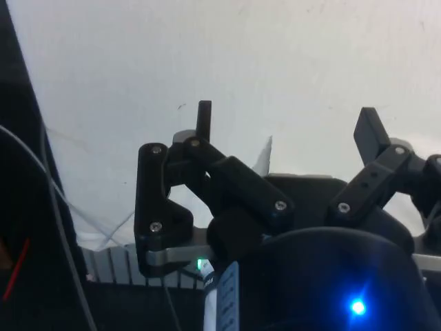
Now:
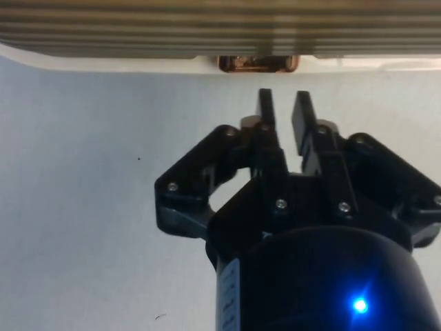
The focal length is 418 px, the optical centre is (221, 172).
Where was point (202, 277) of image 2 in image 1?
[209, 68]
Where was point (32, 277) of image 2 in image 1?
[77, 75]
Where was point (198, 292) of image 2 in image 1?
[208, 82]
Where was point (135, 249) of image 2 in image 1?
[151, 45]
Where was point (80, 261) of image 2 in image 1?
[111, 58]
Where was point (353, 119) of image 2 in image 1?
out of view
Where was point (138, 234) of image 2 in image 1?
[151, 30]
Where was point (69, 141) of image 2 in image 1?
out of view
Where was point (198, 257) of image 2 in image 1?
[203, 49]
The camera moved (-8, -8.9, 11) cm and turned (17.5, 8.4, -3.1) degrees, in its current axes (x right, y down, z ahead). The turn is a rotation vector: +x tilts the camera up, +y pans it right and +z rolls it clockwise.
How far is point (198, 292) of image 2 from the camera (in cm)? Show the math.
Same point in image 1: (208, 82)
Lens distortion: small
Without the rotation = (208, 82) rotated by (-17.5, -8.4, 3.1) degrees = (148, 209)
Disparity in y = 209 - 292 = -83 px
Pixels from centre = 209 - 172 = 37 px
Depth = (focal length × move down - pixels from centre × move ahead) / disparity = (418 × (-8.9) - 37 × 11) / (-83) = (-3720.2 - 407) / (-83) = -4127.2 / (-83) = 49.7 cm
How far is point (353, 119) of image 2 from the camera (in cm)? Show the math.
Same point in image 1: out of view, so can't triangulate
Depth ≈ 40.6 cm
